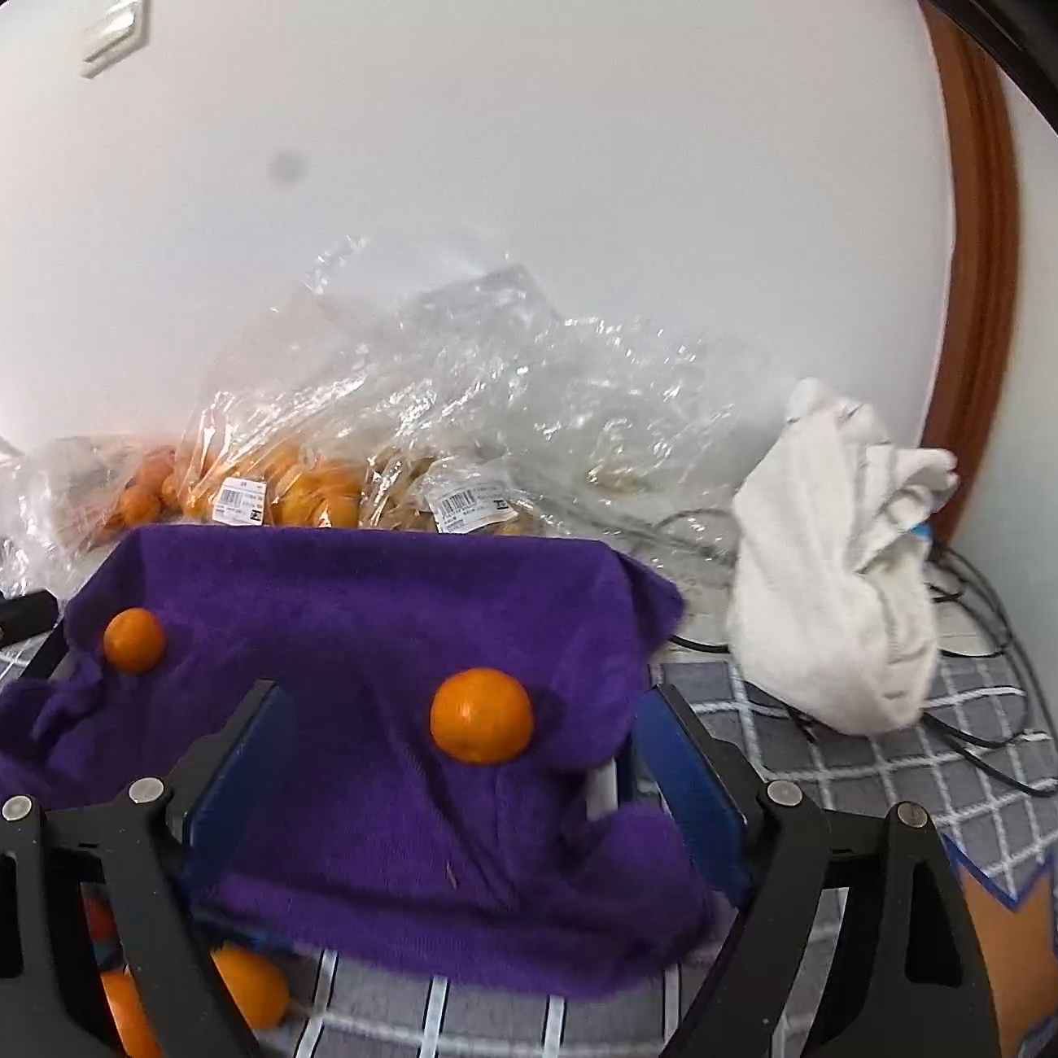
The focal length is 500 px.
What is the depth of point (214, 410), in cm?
37.4
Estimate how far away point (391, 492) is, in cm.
33.3
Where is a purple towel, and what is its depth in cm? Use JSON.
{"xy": [394, 854], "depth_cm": 17.3}
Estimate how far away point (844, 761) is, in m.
0.180
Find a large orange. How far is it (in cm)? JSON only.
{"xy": [479, 718], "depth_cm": 18.7}
